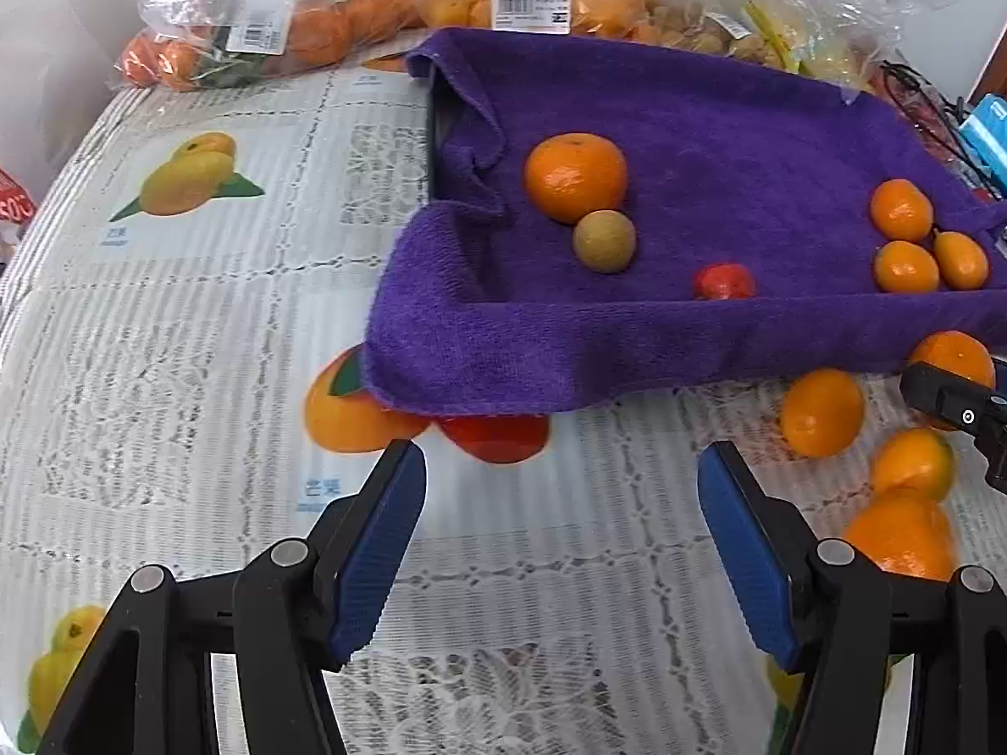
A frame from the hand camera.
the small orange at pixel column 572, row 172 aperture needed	4.2cm.
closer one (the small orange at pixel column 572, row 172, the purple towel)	The small orange.
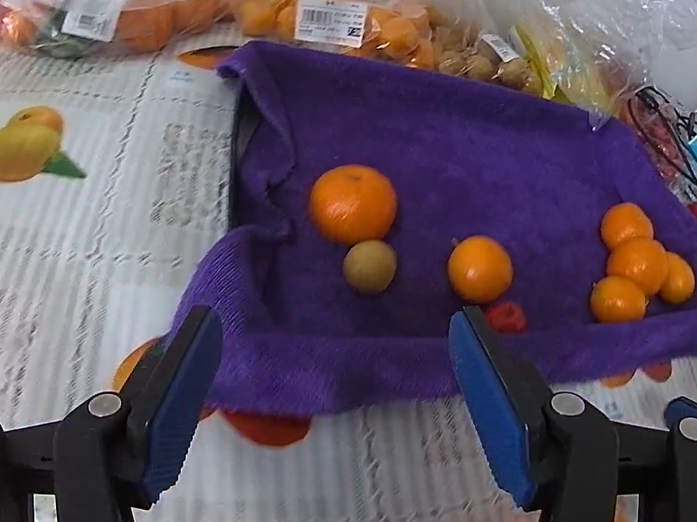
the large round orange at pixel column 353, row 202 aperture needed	4.3cm.
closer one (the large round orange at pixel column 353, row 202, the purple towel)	The large round orange.
